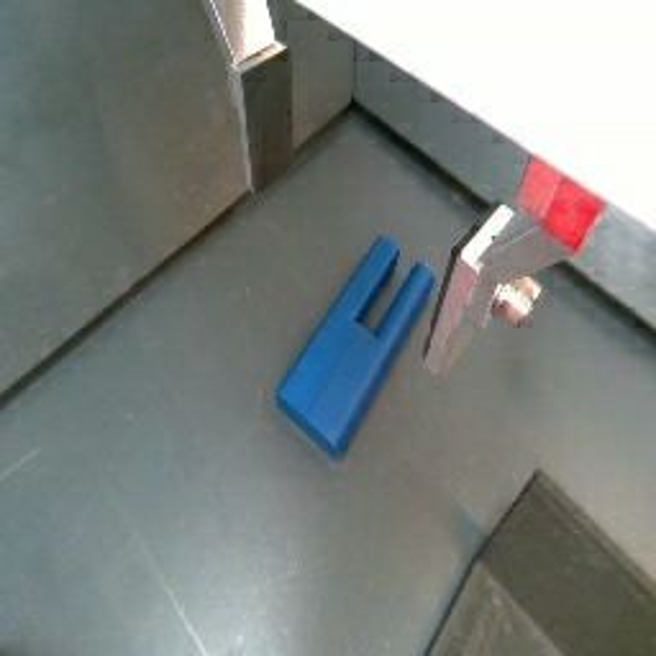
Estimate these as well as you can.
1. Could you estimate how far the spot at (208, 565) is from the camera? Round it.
About 0.18 m.
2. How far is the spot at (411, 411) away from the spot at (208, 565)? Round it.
About 0.11 m.
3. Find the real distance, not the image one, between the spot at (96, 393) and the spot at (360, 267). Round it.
About 0.15 m.
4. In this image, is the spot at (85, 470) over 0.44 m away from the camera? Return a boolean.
False
